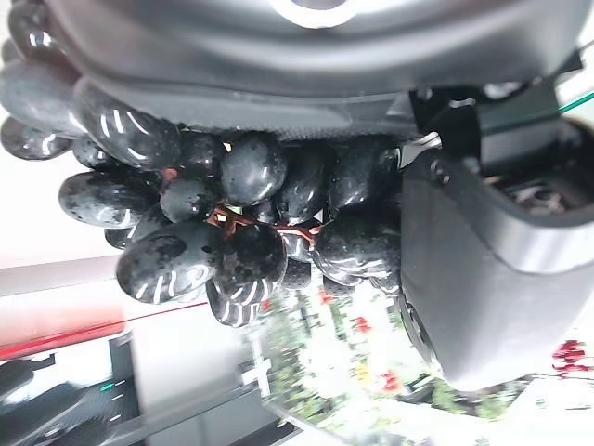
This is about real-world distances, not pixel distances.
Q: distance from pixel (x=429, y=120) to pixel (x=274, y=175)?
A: 4.7 cm
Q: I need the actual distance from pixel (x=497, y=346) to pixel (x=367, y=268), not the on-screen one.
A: 3.7 cm
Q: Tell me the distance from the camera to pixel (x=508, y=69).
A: 4.8 cm
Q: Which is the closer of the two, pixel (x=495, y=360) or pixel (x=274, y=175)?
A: pixel (x=495, y=360)
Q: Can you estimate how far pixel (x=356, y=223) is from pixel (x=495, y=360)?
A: 4.7 cm
